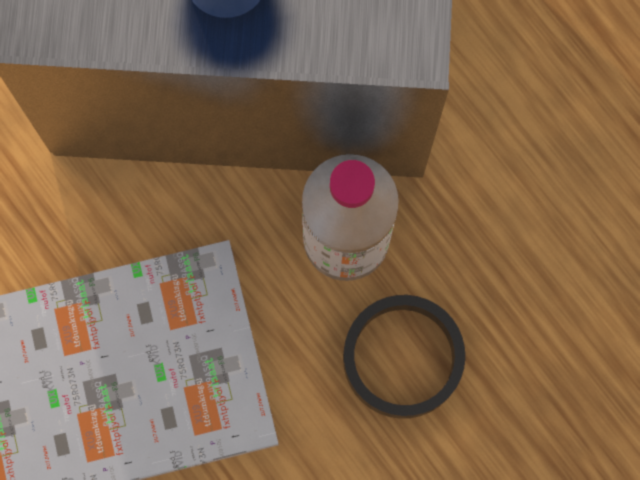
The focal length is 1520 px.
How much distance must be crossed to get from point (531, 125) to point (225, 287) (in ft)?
0.91

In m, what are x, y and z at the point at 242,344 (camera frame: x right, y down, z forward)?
(-0.059, 0.080, 1.157)

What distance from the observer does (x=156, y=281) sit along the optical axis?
45.94 inches

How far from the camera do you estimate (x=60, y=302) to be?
1.16 meters

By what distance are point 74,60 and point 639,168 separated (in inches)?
18.61

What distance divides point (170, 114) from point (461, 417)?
323 millimetres

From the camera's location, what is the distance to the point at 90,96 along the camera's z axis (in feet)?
3.40

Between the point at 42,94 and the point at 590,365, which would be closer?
the point at 42,94

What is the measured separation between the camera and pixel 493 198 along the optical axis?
1.20 meters

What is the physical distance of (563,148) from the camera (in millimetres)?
1205

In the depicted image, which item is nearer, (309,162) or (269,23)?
(269,23)

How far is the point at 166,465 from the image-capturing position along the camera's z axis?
1139mm

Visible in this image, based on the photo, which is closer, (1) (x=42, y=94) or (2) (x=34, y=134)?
(1) (x=42, y=94)

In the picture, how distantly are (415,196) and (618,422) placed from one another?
0.768 ft

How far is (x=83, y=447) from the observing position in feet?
3.74

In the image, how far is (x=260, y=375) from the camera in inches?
45.38

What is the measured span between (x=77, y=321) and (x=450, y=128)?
32.9 centimetres

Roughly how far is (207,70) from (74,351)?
0.29m

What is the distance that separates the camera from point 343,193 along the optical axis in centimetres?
100.6

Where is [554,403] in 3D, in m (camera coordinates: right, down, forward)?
(0.180, 0.125, 1.164)

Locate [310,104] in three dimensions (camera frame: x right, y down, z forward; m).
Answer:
(-0.006, -0.091, 1.022)
